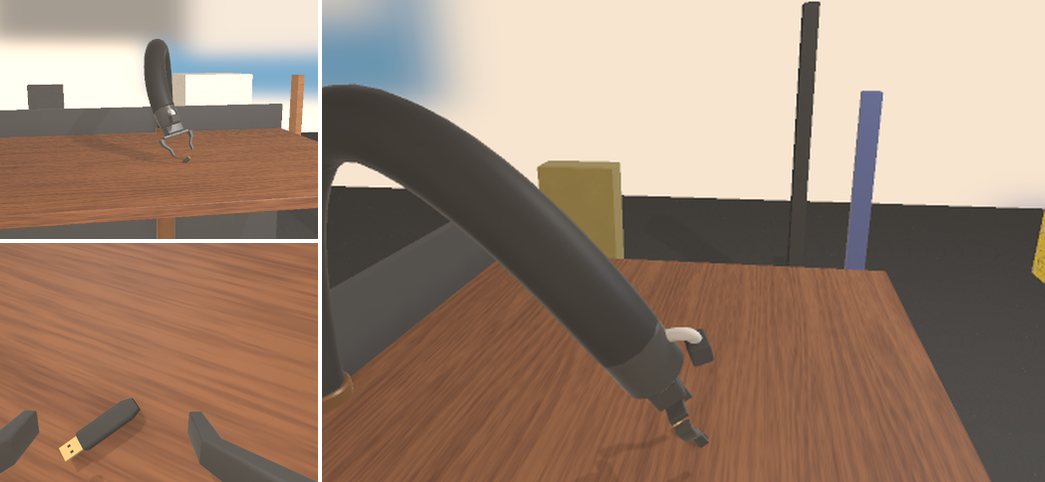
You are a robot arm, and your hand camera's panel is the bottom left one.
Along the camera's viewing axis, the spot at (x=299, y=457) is 11.6 cm out.
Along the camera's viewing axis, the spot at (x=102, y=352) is 14.0 cm out.
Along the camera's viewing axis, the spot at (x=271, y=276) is 14.6 cm out.
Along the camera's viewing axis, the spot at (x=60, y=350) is 14.2 cm out.
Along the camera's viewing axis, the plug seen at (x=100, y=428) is 11.7 cm out.
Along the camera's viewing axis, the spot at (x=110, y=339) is 14.2 cm out.
